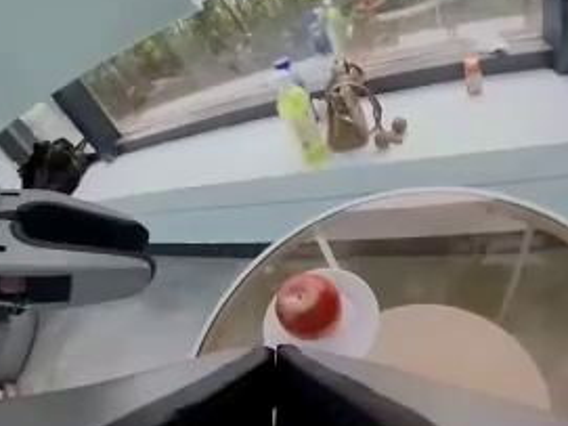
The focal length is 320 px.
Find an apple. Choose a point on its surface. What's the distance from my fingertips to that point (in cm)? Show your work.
Where the fingertips would meet: at (252, 335), depth ≈ 10.7 cm
Apple: at (307, 305), depth ≈ 36.4 cm
Ahead = object depth − fingertip depth = 36.4 − 10.7 = 25.7 cm
Right of the fingertips ≈ 4.9 cm
Down from the fingertips ≈ 8.9 cm
Total distance = √(ahead² + right² + down²) = √(25.7² + 4.9² + 8.9²) = 27.6 cm
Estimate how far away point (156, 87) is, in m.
1.274
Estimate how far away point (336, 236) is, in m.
0.530
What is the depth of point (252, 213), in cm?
98.8
